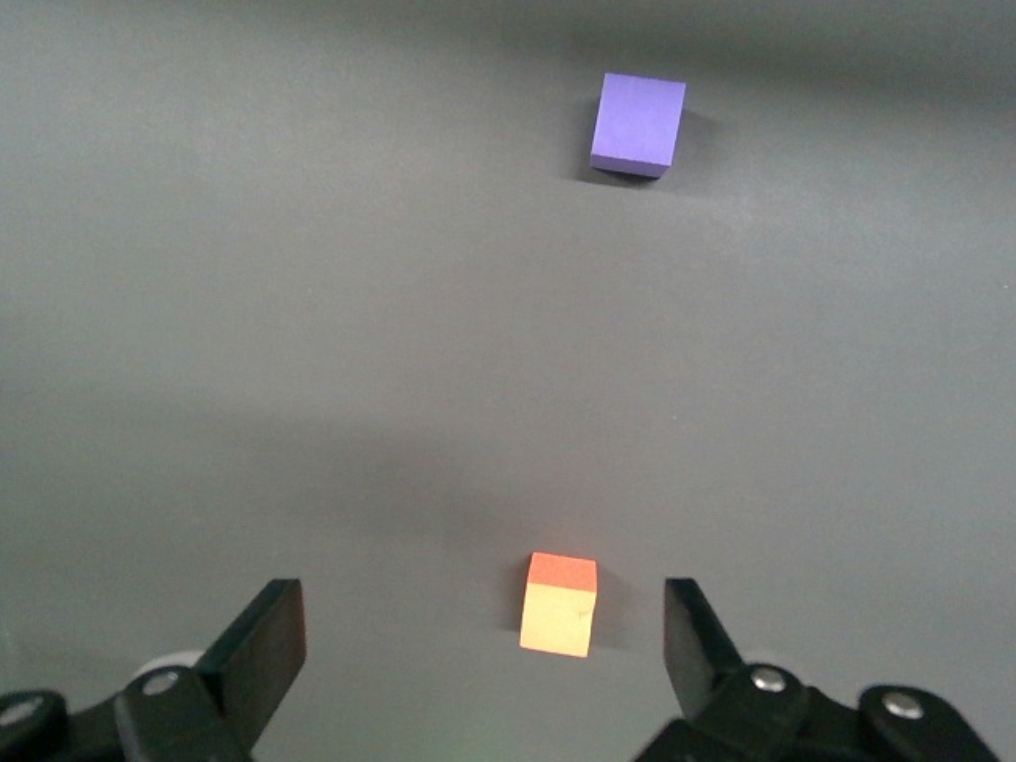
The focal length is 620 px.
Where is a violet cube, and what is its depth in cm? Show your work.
Position in the image: (638, 123)
Opposite edges: (628, 176), (645, 79)
Size in the image = √((645 - 628)² + (176 - 79)²) = 98 px
Physical size ≈ 7.1 cm
Distance = focal length × physical size / size in the image = 620 × 7.1 / 98 = 44.9 cm
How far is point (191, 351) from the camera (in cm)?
58.6
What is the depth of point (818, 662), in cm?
56.2
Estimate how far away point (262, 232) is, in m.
0.560
